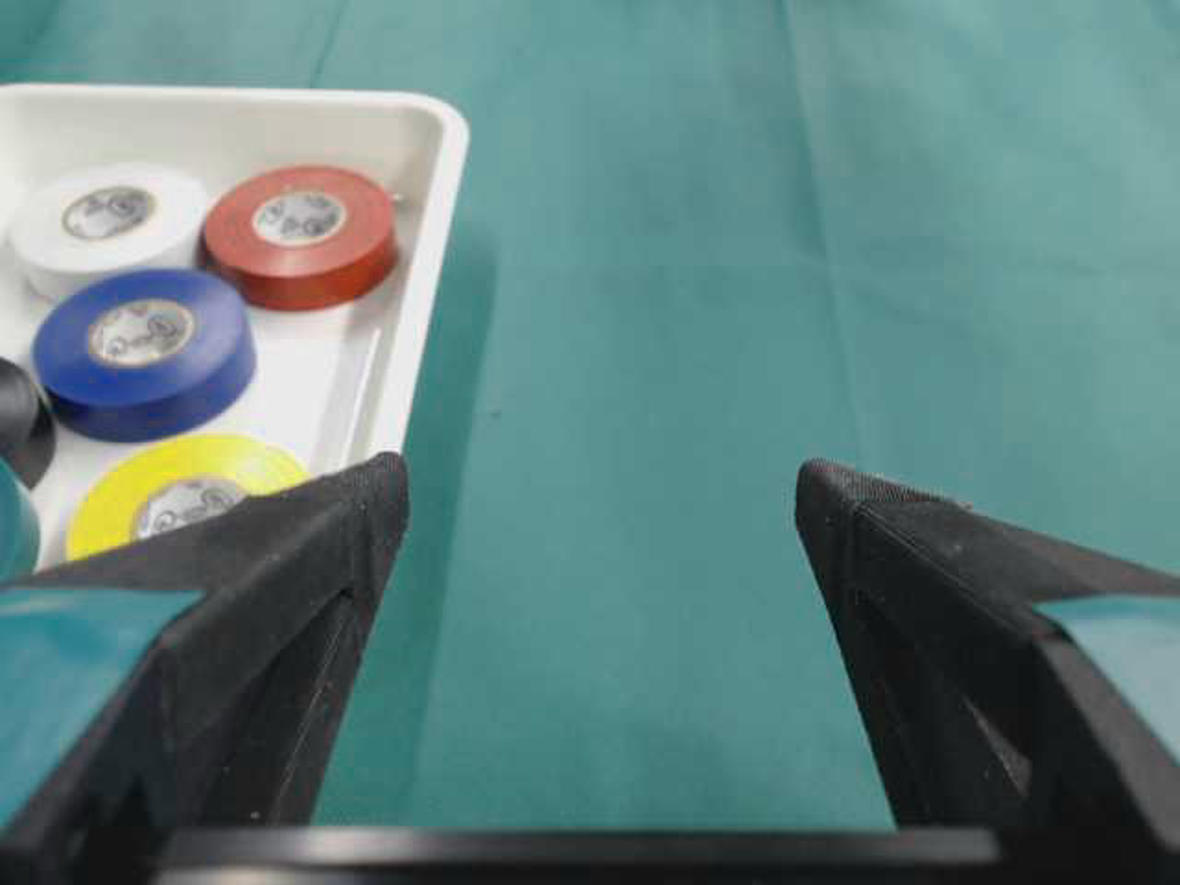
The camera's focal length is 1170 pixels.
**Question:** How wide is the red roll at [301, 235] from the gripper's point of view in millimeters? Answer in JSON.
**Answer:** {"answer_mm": 74}

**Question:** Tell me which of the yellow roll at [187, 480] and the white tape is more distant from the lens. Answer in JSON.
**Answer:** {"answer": "white tape"}

